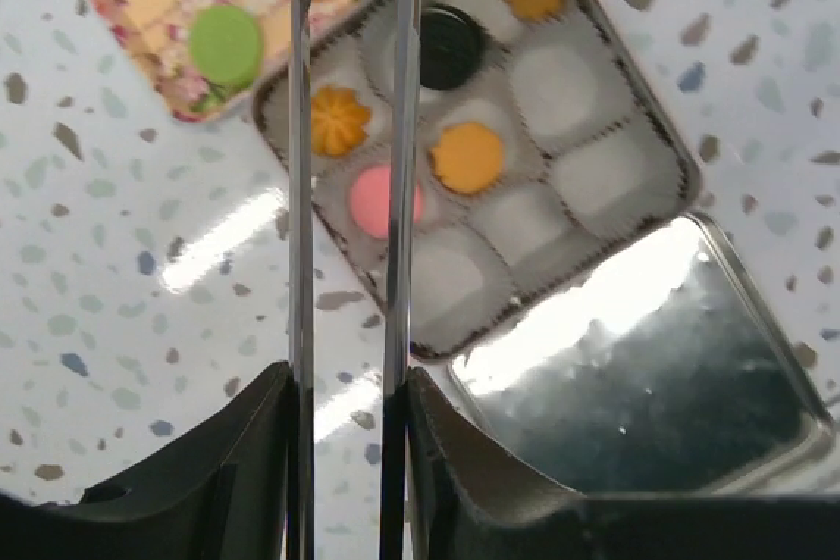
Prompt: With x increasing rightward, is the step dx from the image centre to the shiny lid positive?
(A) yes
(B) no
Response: A

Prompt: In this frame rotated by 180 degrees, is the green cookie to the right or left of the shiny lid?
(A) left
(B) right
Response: B

